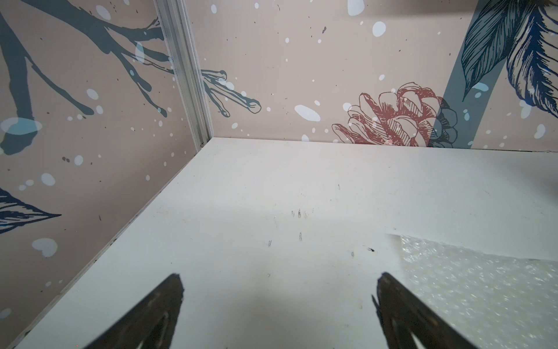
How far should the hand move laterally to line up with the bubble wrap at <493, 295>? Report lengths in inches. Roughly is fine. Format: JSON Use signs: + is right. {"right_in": 8}
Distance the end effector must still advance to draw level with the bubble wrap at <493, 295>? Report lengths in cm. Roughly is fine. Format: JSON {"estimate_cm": 5}
